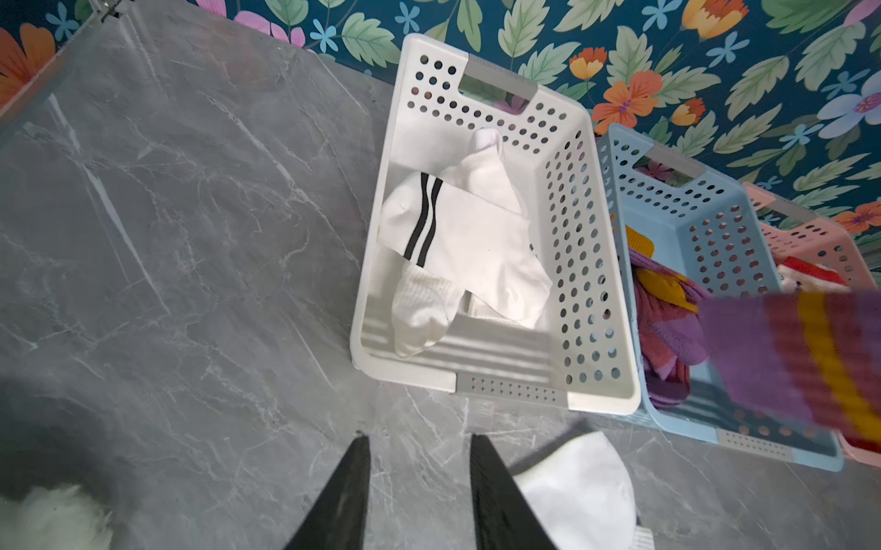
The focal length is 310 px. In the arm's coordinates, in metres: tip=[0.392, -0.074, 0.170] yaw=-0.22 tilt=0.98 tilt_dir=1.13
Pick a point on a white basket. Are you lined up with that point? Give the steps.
White basket: pixel (567, 363)
Where the gripper would land, going straight down: (358, 447)
Error right in the image ≈ 0.181 m
Error up in the image ≈ 0.064 m
Image right, in the arm's axes = (cos(yaw), sin(yaw)) = (cos(-0.22), sin(-0.22)) = (0.976, -0.218)
Image up, in the arm's axes = (-sin(yaw), cos(yaw)) = (0.218, 0.976)
Move = error right * image right + error up * image up = 0.181 * (0.976, -0.218) + 0.064 * (0.218, 0.976) = (0.191, 0.023) m
Goal = tip + move = (0.392, -0.074) + (0.191, 0.023) = (0.583, -0.051) m
Length of the move = sqrt(0.191^2 + 0.023^2) = 0.192 m
Lined up (within 0.02 m)? 0.192 >= 0.02, so no
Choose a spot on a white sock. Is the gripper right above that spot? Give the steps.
White sock: pixel (451, 232)
Where the gripper would land, going straight down: (358, 447)
Error right in the image ≈ 0.056 m
Error up in the image ≈ 0.155 m
Image right, in the arm's axes = (cos(yaw), sin(yaw)) = (cos(-0.22), sin(-0.22)) = (0.976, -0.218)
Image up, in the arm's axes = (-sin(yaw), cos(yaw)) = (0.218, 0.976)
Move = error right * image right + error up * image up = 0.056 * (0.976, -0.218) + 0.155 * (0.218, 0.976) = (0.088, 0.139) m
Goal = tip + move = (0.392, -0.074) + (0.088, 0.139) = (0.480, 0.065) m
Length of the move = sqrt(0.088^2 + 0.139^2) = 0.165 m
Lined up (within 0.02 m)? 0.165 >= 0.02, so no
